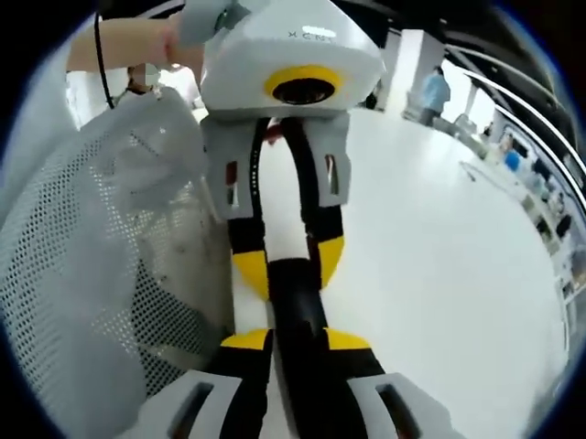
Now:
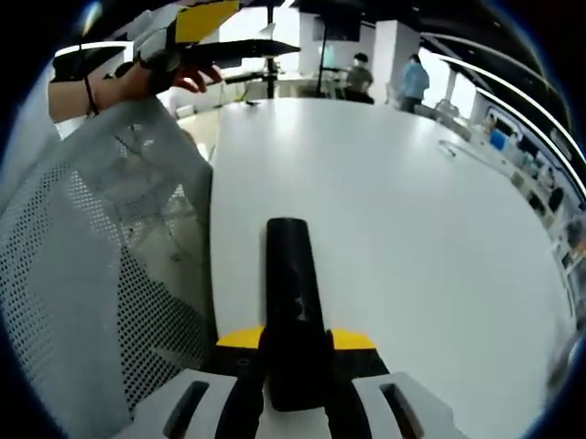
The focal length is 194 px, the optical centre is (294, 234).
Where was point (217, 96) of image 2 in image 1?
hidden
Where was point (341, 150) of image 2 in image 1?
[360, 163]
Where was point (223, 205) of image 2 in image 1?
hidden
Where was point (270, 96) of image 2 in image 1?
hidden
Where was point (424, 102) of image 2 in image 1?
[443, 116]
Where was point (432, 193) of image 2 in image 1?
[447, 218]
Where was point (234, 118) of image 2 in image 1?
hidden
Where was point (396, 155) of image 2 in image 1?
[415, 172]
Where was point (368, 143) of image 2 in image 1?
[388, 157]
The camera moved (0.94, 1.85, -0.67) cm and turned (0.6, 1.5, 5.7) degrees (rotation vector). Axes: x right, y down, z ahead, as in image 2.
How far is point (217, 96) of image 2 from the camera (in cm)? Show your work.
In image 1: hidden, so can't triangulate
Depth: about 294.3 cm
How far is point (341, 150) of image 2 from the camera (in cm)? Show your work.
In image 1: (360, 163)
Lens distortion: too large to triangulate
Depth: about 29.3 cm
